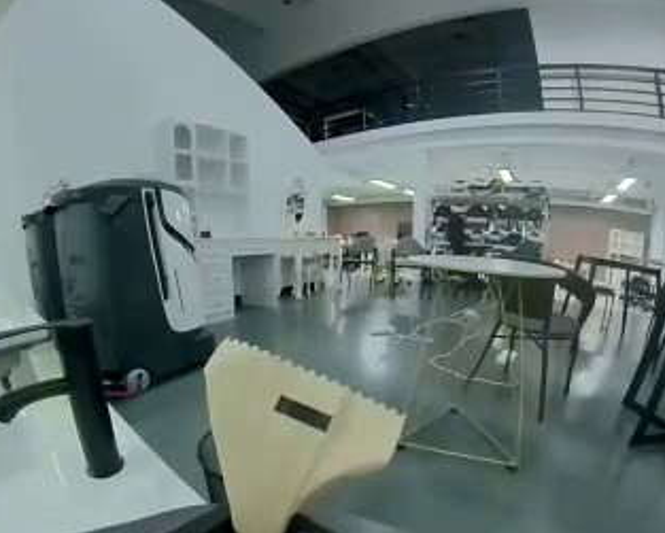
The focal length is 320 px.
Q1. In terms of distance from the camera, does the spot at pixel <90, 98> exceed the spot at pixel <111, 434>? (yes/no)
A1. yes

Q2. Give me the range from the camera to the spot at pixel <253, 249>. Report lengths in meters. Roughly is fine.
A2. 3.1 m

Q3. Estimate the camera's range to the spot at pixel <489, 519>. Report lengths in meters. Roughly is fine.
A3. 0.7 m

Q4. Which is the more faraway one, the spot at pixel <466, 291> or the spot at pixel <181, 251>?
A4. the spot at pixel <466, 291>

Q5. Camera-to-spot at pixel <47, 219> range (meters)? Roughly is fine.
A5. 1.4 m

Q6. Estimate how far the spot at pixel <90, 98> lies from the spot at pixel <111, 434> in the physical scene. Report lengths in meters. Roughly is fine.
A6. 3.0 m

